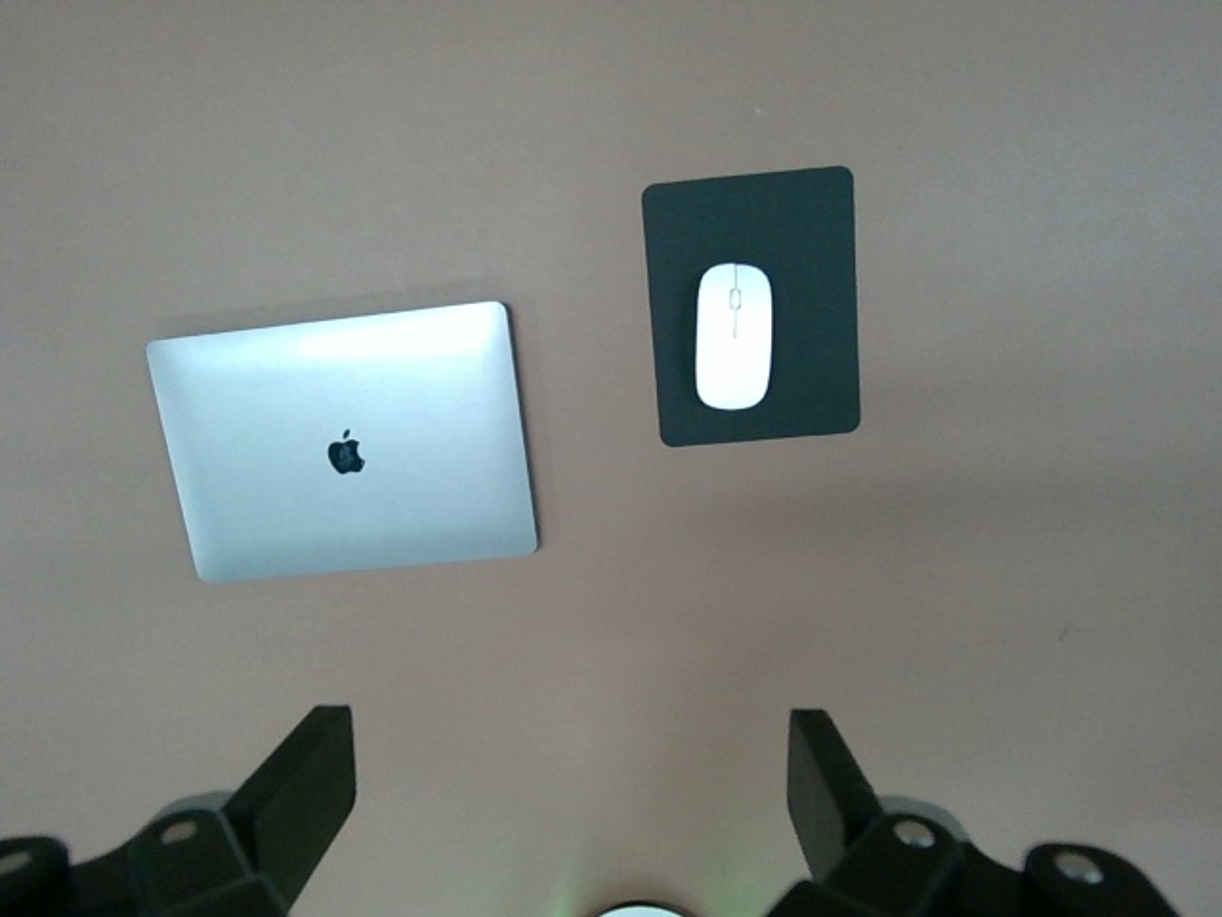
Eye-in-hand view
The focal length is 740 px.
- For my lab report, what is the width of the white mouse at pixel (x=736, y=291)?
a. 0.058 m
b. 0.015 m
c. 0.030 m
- a. 0.058 m
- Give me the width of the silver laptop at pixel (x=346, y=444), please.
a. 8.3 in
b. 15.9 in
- a. 8.3 in
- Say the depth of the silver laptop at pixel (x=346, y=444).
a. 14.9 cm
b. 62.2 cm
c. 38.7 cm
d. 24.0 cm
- b. 62.2 cm
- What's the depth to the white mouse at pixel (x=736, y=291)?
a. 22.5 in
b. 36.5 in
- a. 22.5 in
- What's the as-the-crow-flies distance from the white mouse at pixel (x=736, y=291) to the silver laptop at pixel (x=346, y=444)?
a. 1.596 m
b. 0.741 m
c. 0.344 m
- c. 0.344 m
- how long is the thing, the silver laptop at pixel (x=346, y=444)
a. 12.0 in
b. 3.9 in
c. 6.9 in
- a. 12.0 in
